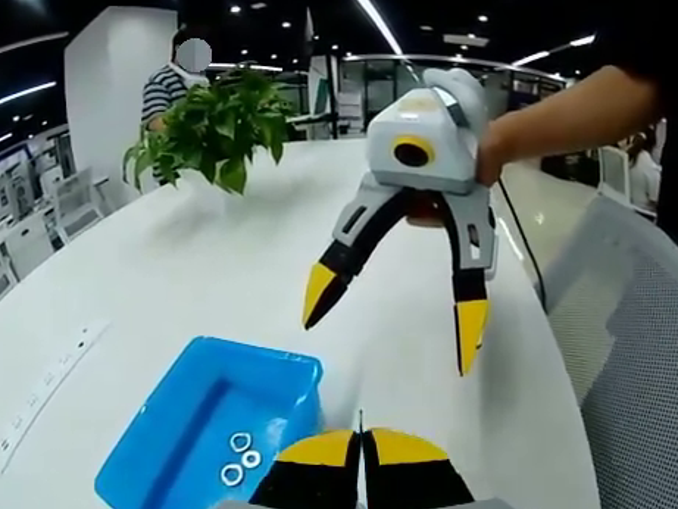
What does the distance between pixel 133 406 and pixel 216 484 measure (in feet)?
0.437

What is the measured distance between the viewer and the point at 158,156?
548mm

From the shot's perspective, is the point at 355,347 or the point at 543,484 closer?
the point at 543,484

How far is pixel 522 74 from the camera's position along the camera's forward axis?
4.402 metres

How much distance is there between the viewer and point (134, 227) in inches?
28.06

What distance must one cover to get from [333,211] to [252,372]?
453 millimetres

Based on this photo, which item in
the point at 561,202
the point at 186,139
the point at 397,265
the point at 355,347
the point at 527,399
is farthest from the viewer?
the point at 561,202

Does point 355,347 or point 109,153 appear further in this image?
point 109,153

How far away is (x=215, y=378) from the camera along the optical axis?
255 mm

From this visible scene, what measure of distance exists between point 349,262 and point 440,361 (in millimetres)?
136

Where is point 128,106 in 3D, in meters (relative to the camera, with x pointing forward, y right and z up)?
(2.305, -2.082, 1.522)

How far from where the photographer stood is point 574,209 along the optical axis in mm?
2896

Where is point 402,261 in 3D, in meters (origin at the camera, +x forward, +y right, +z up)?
(0.446, 0.092, -0.009)

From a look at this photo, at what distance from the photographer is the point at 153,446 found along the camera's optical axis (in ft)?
0.570

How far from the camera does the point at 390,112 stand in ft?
0.597

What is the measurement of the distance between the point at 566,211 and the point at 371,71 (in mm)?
4475

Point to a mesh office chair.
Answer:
(677, 375)

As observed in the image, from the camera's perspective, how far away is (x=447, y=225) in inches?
8.65
